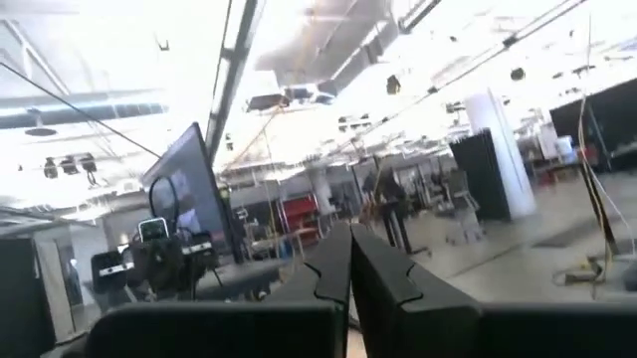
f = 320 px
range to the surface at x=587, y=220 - 4.26 m
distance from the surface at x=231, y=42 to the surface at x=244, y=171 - 1.95 m
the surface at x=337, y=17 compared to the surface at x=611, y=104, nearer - The surface at x=611, y=104
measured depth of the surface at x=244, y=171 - 4.72 m
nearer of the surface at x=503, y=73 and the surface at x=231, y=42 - The surface at x=231, y=42
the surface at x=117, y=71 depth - 3.34 m
